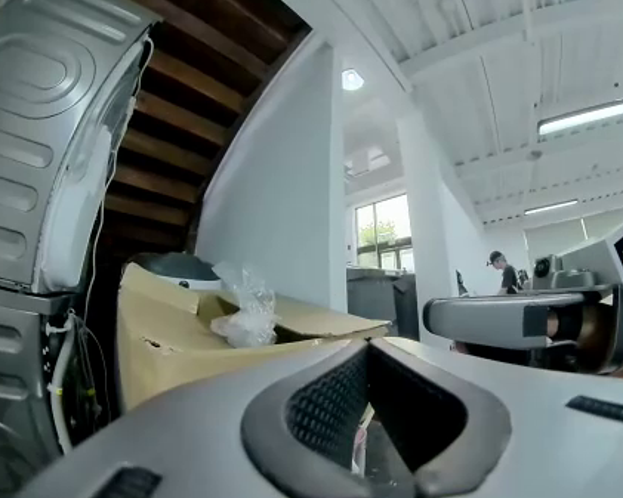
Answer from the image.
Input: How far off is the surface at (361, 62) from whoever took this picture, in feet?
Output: Roughly 3.9 ft.
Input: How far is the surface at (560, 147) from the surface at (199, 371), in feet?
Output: Roughly 12.6 ft.
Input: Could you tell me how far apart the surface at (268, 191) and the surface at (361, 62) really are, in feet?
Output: Roughly 3.5 ft.
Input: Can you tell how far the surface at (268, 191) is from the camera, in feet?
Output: Roughly 4.1 ft.
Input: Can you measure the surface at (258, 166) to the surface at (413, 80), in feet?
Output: Roughly 4.5 ft.
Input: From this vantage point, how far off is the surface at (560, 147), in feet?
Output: Roughly 5.2 ft.
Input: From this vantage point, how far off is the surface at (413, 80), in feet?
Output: Roughly 4.4 ft.
